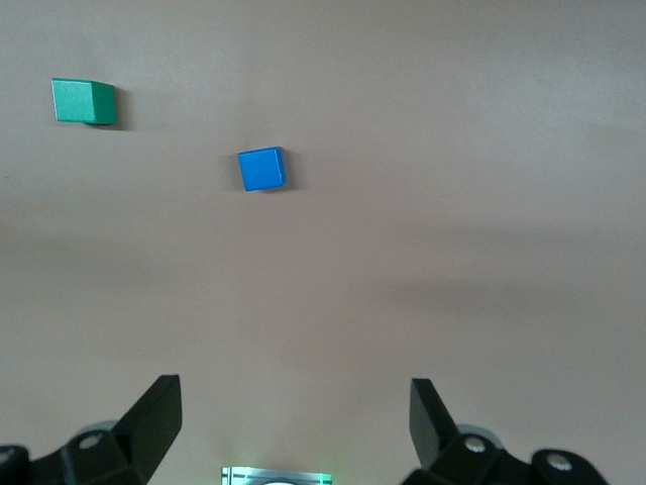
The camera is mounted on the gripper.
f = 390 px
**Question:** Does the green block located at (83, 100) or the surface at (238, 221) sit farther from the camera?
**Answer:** The surface at (238, 221)

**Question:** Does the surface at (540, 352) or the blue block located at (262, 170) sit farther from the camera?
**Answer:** The surface at (540, 352)

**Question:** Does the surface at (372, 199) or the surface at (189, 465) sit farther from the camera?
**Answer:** The surface at (189, 465)

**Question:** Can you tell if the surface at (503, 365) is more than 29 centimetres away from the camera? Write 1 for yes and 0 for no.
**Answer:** 1

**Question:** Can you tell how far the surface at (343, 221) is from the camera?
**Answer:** 56.2 centimetres

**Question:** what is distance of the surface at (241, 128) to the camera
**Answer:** 52.7 centimetres

